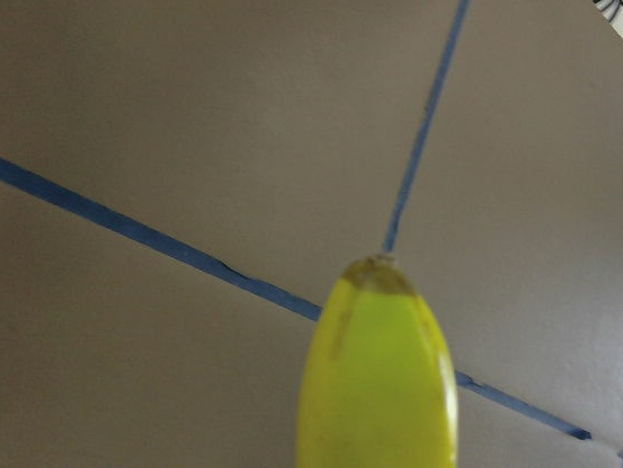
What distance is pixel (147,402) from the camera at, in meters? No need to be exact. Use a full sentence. The z-distance from the camera to pixel (147,402) is 0.29 meters.
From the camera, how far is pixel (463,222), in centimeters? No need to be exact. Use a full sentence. Pixel (463,222) has a depth from the camera of 42 centimeters.
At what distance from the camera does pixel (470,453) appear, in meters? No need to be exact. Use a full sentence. The range from the camera to pixel (470,453) is 0.43 meters.
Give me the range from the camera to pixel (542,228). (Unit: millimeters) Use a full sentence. From the lens, pixel (542,228) is about 477 millimeters away.
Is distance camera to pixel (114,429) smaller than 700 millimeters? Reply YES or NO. YES.
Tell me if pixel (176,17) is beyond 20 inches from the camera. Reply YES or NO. NO.
